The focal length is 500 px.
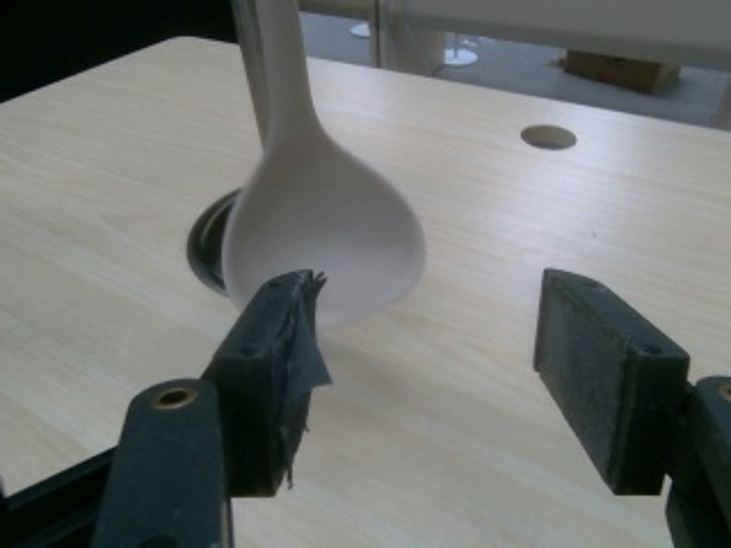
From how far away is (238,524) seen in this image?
21.4 cm

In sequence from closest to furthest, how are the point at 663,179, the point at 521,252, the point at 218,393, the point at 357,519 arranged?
the point at 218,393, the point at 357,519, the point at 521,252, the point at 663,179

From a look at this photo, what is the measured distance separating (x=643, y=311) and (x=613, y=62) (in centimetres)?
233.6

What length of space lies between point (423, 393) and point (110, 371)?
0.565ft

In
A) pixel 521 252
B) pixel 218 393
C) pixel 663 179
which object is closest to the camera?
pixel 218 393

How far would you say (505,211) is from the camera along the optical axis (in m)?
0.367

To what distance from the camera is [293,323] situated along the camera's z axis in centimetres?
8.6

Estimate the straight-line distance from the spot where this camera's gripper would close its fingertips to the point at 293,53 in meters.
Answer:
0.120

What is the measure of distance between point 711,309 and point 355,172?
0.233 metres

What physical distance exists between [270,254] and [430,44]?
220.9 cm

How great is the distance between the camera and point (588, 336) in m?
0.081

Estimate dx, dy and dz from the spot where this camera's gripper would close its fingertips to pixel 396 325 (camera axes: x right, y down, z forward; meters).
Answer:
(0.005, 0.024, 0.179)

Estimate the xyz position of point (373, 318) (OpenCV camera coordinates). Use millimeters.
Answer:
(5, 26, 296)

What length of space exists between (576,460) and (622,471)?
17.2 cm

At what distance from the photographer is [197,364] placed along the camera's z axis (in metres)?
0.278

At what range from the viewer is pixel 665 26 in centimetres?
142.6

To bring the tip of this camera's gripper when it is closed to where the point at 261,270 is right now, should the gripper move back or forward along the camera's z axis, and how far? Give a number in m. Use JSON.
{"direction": "forward", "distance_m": 0.104}

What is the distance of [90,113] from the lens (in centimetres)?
52.9

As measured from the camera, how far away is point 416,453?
0.764ft

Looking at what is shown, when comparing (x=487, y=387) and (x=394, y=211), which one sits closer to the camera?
(x=394, y=211)

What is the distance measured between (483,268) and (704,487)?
26.4 cm

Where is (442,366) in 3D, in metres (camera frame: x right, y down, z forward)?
(0.042, 0.050, 0.268)

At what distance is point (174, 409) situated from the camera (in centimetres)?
6.5

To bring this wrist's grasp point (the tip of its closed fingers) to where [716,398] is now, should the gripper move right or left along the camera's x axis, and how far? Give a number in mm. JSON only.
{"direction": "right", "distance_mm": 33}

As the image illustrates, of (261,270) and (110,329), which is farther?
(110,329)

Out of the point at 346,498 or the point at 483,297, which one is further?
the point at 483,297

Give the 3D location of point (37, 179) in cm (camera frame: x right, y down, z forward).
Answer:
(-28.0, -8.1, 43.2)
